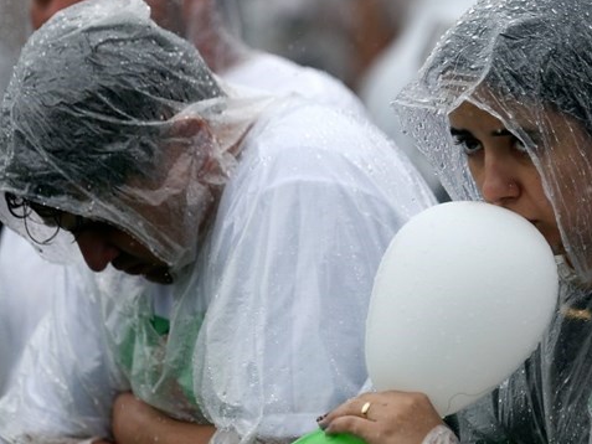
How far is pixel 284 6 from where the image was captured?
1199 cm

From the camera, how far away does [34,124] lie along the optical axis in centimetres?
562

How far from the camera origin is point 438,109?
471 centimetres

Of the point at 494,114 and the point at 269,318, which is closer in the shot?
the point at 494,114

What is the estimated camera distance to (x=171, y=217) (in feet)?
19.1

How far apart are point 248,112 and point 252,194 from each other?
334mm

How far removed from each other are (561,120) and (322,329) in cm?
102

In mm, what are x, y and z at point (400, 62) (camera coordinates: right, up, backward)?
(294, 449, -10286)

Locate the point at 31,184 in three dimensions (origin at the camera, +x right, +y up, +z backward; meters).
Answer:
(-0.41, 0.06, -5.67)

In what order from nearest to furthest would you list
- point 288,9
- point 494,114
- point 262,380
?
point 494,114 < point 262,380 < point 288,9

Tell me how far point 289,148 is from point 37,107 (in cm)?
43

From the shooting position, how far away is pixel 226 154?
5907 mm

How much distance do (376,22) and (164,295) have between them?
577 centimetres

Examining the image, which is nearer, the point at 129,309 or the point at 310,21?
the point at 129,309

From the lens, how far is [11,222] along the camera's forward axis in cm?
610

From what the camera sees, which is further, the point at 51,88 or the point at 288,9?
the point at 288,9

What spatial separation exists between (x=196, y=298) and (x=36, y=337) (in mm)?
1111

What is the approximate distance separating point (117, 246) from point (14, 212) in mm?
249

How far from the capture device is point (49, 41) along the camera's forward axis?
228 inches

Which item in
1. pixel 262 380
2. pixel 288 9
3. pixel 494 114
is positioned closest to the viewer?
pixel 494 114

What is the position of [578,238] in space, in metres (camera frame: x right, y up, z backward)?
(0.36, -0.02, -4.61)

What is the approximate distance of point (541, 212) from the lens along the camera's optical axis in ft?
15.1

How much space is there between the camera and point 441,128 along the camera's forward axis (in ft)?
16.8
